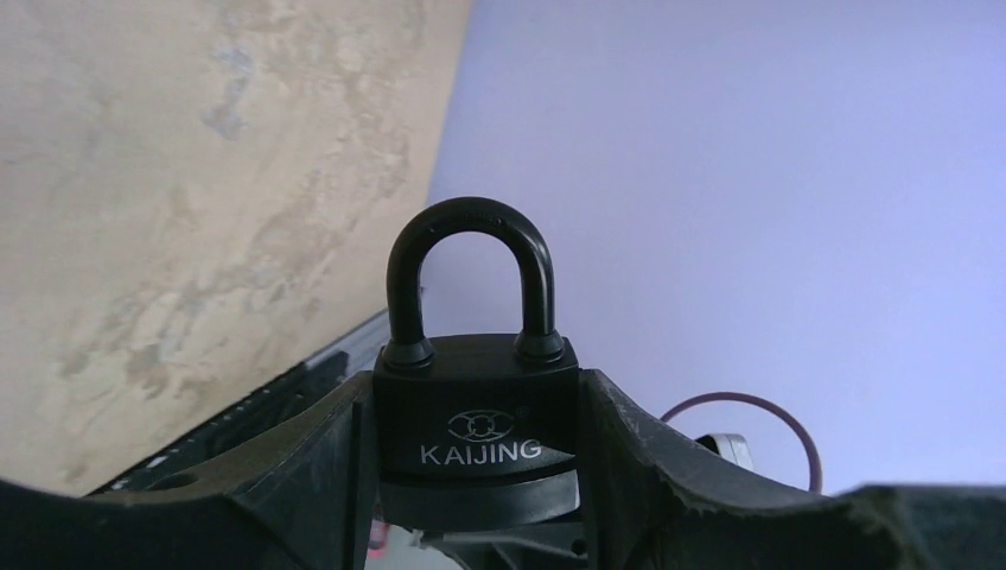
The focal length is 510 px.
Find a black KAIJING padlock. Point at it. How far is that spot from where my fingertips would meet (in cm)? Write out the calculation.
Where the fingertips would meet: at (483, 376), depth ≈ 14.8 cm
Black KAIJING padlock: at (472, 391), depth ≈ 12.2 cm
Forward = object depth - fingertip depth = 12.2 - 14.8 = -2.6 cm
Right of the fingertips ≈ -0.1 cm
Down from the fingertips ≈ -0.1 cm
Straight-line distance = sqrt(forward^2 + right^2 + down^2) = sqrt((-2.6)^2 + (-0.1)^2 + (-0.1)^2) = 2.6 cm
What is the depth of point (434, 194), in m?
0.718
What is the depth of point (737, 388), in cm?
67.3
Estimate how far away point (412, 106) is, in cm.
55.3
